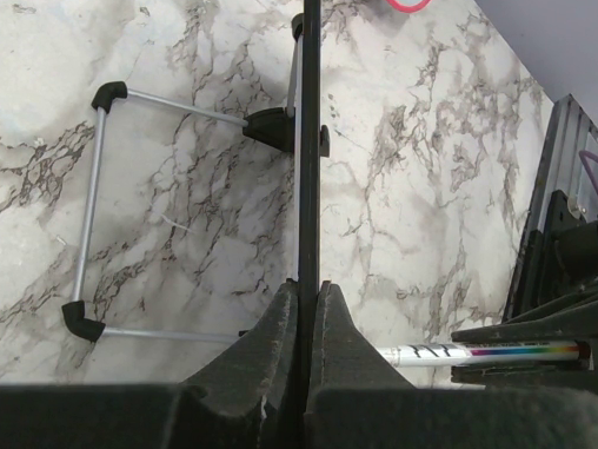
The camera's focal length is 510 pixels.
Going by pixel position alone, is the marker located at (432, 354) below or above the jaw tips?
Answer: In the picture, the marker located at (432, 354) is below the jaw tips.
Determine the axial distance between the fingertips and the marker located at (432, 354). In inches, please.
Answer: Approximately 1.0 in.
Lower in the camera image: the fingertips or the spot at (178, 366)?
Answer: In the camera image, the spot at (178, 366) appears lower than the fingertips.
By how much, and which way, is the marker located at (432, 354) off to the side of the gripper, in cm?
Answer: Maybe 5.2 cm to the right.
